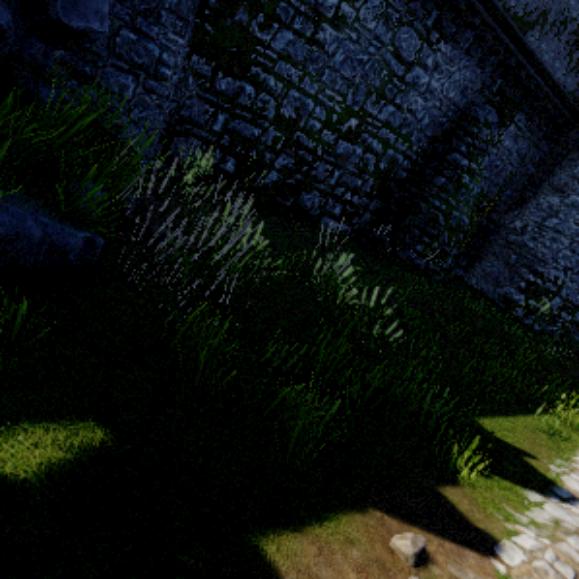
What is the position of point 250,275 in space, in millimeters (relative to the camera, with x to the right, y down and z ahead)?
(-628, -238, 9121)

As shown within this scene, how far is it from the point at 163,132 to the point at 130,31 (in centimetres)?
341

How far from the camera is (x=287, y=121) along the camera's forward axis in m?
15.6

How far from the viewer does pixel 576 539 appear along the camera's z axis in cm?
725

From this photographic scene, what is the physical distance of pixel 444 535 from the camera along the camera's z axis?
19.7 feet

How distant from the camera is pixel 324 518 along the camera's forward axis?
16.8ft

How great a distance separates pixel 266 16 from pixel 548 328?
1756 cm

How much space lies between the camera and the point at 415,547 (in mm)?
5303

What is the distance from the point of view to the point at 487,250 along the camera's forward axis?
2703 centimetres

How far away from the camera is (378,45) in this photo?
53.0ft

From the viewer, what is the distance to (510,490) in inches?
310

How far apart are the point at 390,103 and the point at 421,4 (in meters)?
2.73

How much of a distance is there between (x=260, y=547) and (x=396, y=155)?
16.6 meters

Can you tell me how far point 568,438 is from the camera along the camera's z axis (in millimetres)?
10928

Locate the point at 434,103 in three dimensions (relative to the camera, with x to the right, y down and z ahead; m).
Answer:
(4.31, -5.78, 19.26)

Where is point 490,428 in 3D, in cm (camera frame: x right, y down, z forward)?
(284, 197, 966)

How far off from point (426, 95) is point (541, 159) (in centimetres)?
959
